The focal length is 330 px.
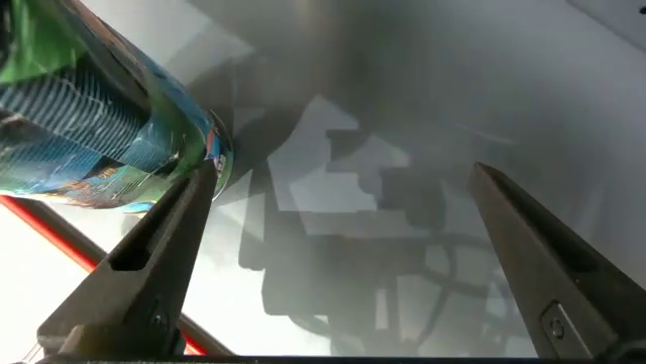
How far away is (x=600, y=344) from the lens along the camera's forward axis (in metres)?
0.065

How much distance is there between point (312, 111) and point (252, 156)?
43 mm

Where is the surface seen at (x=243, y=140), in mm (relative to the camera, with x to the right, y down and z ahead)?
(-45, -24, 190)

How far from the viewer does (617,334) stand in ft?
0.204

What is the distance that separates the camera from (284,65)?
19.7 centimetres

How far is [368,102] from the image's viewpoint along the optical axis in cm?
19.6

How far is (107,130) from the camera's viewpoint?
0.083 meters

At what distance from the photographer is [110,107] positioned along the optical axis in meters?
0.082

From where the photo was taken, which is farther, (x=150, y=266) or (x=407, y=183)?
(x=407, y=183)

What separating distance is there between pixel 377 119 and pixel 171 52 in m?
0.129

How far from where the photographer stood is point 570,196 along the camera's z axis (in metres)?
0.192

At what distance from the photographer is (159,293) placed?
0.255 ft

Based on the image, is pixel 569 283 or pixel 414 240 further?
pixel 414 240

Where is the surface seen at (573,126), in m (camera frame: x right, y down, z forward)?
(0.151, -0.033, 0.195)

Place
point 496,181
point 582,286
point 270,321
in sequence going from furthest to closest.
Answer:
1. point 270,321
2. point 496,181
3. point 582,286

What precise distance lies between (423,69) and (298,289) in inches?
5.85

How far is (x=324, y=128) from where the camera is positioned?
0.192 meters

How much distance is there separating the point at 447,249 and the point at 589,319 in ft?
0.400

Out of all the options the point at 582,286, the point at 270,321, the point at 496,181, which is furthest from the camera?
the point at 270,321

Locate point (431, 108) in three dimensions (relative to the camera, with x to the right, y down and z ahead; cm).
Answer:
(6.6, -4.4, 19.7)

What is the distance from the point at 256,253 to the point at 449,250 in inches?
4.29

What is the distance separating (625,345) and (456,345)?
0.428 ft

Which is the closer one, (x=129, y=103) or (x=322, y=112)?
(x=129, y=103)
